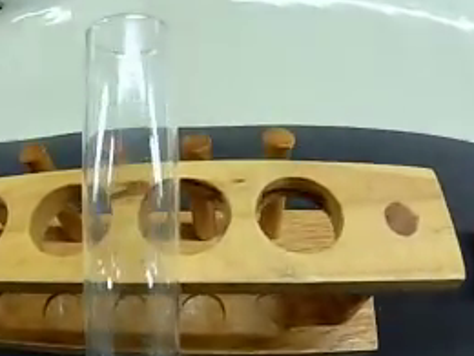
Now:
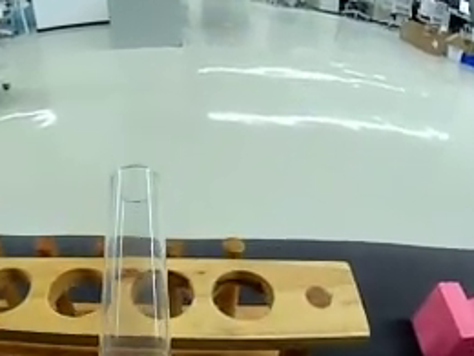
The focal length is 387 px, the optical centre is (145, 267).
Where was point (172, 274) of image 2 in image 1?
[198, 186]
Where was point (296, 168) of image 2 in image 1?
[327, 50]
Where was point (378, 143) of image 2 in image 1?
[412, 28]
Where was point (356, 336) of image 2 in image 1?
[450, 279]
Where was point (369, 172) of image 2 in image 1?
[404, 57]
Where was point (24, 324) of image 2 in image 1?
[1, 271]
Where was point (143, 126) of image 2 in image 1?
[162, 12]
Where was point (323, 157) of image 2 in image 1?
[355, 39]
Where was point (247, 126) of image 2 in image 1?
[272, 7]
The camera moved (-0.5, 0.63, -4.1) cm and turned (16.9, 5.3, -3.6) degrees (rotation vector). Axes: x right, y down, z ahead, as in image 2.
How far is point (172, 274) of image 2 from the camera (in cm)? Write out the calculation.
Same point in image 1: (198, 186)
Lens distortion: small
Corrected for the turn = (198, 186) rotated by (-16.9, -5.3, 3.6) degrees = (162, 304)
Disparity in y = 304 - 274 = 30 px
Pixels from centre = 304 - 267 = 37 px
Depth = (focal length * move down - pixels from centre * move ahead) / disparity = (387 * 0.63 - 37 * (-4.1)) / 30 = (243.81 - (-151.7)) / 30 = 395.51 / 30 = 13.2 cm
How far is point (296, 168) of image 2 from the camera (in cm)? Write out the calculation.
Same point in image 1: (327, 50)
Lens distortion: too large to triangulate
Estimated depth ~ 177.9 cm
